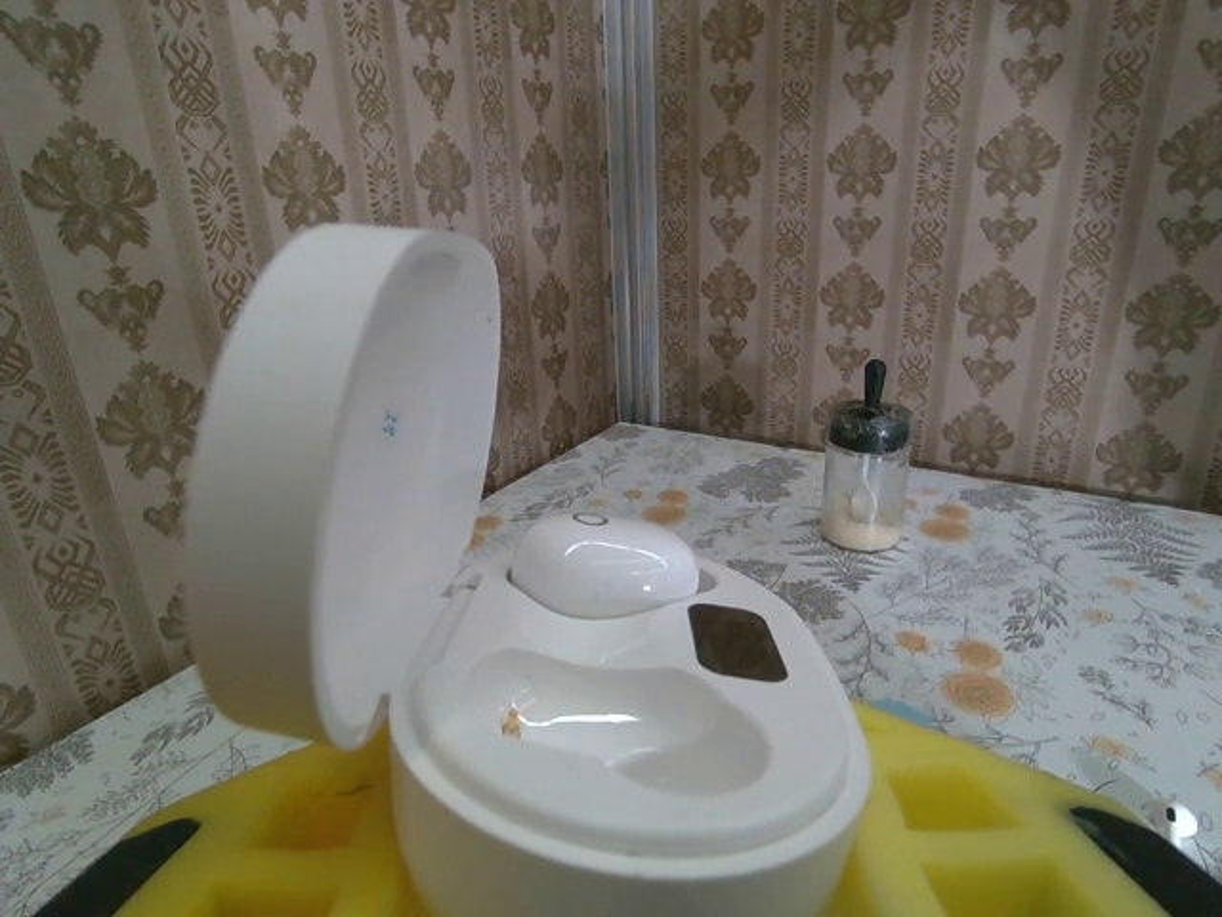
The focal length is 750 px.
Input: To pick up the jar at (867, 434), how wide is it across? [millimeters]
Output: 62 millimeters
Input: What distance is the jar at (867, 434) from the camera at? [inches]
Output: 22.2 inches
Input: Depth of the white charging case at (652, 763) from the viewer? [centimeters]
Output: 5.6 centimeters
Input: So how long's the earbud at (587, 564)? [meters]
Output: 0.020 meters
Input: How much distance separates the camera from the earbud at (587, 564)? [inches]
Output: 3.1 inches
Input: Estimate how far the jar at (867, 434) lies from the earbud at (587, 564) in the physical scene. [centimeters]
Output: 52.3 centimeters
